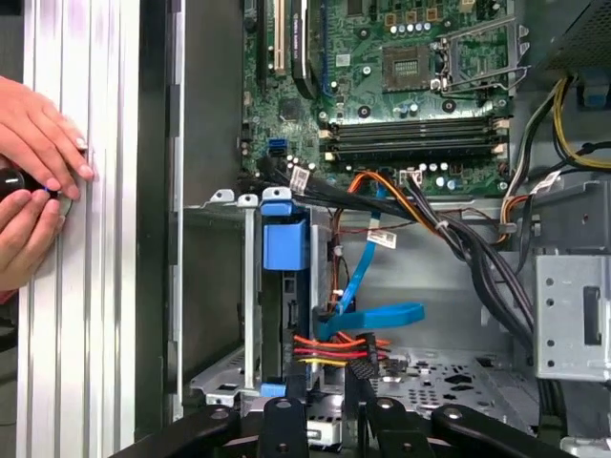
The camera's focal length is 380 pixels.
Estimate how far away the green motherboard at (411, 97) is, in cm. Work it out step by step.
True size: about 24.5 cm
Endpoints: (244, 96), (510, 99)
Apparent size = sqrt((510 - 244)^2 + (99 - 96)^2) = 266 px
Depth = focal length * true size / apparent size = 380 * 24.5 / 266 = 35.0 cm
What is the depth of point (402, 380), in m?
0.30
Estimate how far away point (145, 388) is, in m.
0.22
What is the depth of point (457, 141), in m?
0.33
